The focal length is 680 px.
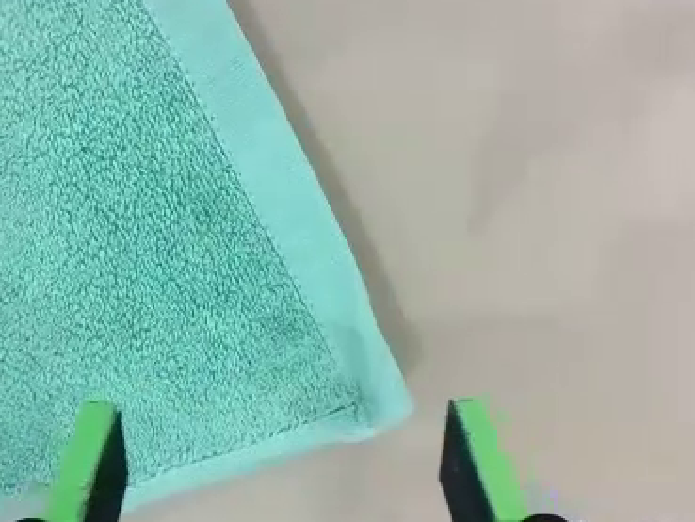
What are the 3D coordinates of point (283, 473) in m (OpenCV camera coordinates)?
(-0.020, 0.070, 0.218)

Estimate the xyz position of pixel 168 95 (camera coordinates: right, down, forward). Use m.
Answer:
(-0.049, -0.047, 0.183)

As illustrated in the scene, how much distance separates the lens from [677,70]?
0.587 feet

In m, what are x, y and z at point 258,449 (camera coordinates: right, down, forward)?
(-0.028, 0.061, 0.214)

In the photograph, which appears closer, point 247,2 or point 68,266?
point 247,2

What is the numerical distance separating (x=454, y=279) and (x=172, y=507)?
0.125m

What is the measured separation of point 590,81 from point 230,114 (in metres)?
0.102

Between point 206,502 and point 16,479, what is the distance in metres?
0.073

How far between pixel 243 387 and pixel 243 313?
0.080ft

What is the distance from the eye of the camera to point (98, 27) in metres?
0.177

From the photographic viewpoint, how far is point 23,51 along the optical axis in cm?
18.0

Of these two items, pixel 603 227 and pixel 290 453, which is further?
pixel 290 453

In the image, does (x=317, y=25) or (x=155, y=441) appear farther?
(x=155, y=441)

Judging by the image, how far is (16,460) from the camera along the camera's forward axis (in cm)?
21.9

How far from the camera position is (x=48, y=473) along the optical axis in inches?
8.67

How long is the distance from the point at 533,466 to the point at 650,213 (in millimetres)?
89

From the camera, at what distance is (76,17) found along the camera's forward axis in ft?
0.580

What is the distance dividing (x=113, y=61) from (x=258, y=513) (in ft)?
0.506

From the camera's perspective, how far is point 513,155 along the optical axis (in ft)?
0.613

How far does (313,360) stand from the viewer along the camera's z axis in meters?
0.205

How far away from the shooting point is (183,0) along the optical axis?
176 millimetres
